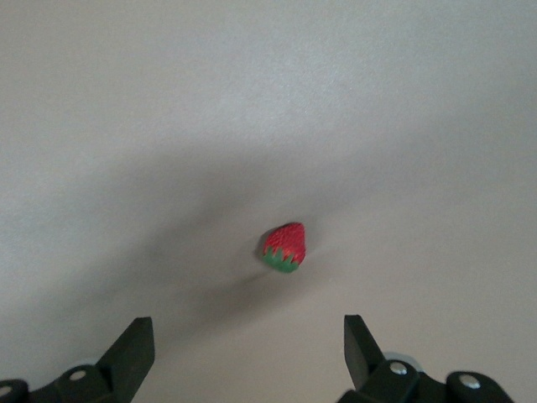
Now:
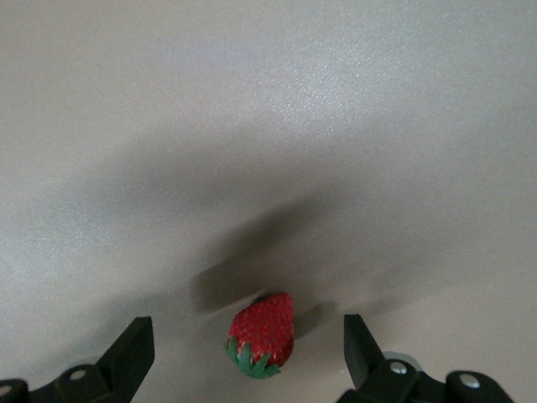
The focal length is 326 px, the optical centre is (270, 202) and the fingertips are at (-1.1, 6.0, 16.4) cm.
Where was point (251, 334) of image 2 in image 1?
[282, 243]
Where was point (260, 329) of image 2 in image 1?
[287, 241]
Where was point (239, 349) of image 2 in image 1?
[274, 252]
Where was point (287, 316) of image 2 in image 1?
[302, 235]
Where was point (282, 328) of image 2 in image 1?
[300, 241]
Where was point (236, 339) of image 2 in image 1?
[271, 247]
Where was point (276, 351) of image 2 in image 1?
[297, 253]
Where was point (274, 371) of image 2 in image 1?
[295, 266]
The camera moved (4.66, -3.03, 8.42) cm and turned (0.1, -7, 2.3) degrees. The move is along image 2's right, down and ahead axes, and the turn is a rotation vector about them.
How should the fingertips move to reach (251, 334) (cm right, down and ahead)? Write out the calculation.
Match in image 1: (282, 243)
Lens distortion: small
Without the rotation = (282, 243) rotated by (-0.1, 7, -2.3) degrees = (324, 243)
Disparity in y = 243 - 334 = -91 px
Pixels from centre = 243 - 202 = 41 px
Depth = (focal length * move down - pixels from centre * move ahead) / disparity = (326 * (-3.03) - 41 * 8.42) / (-91) = (-987.78 - 345.22) / (-91) = -1333 / (-91) = 14.6 cm
Right of the camera = (x - centre x) * depth / focal length = (251 - 270) * 14.6 / 326 = -0.9 cm
Down from the camera = (y - centre y) * depth / focal length = (334 - 202) * 14.6 / 326 = 5.9 cm
From the fingertips = (right, down, depth) - fingertips = (-0.9, 5.9, 14.6) - (-1.1, 6.0, 16.4) = (0.2, -0.1, -1.8) cm
Between the fingers? yes
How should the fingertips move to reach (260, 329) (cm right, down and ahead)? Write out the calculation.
Match in image 1: (287, 241)
Lens distortion: small
Without the rotation = (287, 241) rotated by (-0.1, 7, -2.3) degrees = (329, 241)
Disparity in y = 241 - 329 = -88 px
Pixels from centre = 241 - 202 = 39 px
Depth = (focal length * move down - pixels from centre * move ahead) / disparity = (326 * (-3.03) - 39 * 8.42) / (-88) = (-987.78 - 328.38) / (-88) = -1316.16 / (-88) = 15.0 cm
Right of the camera = (x - centre x) * depth / focal length = (260 - 270) * 15.0 / 326 = -0.5 cm
Down from the camera = (y - centre y) * depth / focal length = (329 - 202) * 15.0 / 326 = 5.8 cm
From the fingertips = (right, down, depth) - fingertips = (-0.5, 5.8, 15.0) - (-1.1, 6.0, 16.4) = (0.6, -0.2, -1.4) cm
Between the fingers? yes
